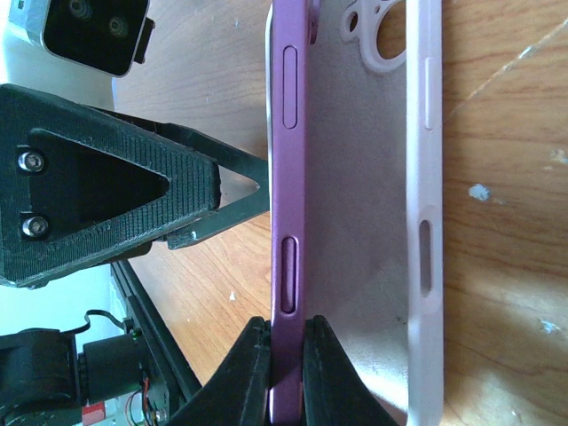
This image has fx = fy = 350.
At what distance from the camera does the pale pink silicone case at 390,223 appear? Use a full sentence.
The pale pink silicone case at 390,223 sits 106 millimetres from the camera.
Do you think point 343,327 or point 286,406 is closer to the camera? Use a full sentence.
Comparing point 343,327 with point 286,406, the nearer to the camera is point 286,406.
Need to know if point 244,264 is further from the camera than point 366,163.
Yes
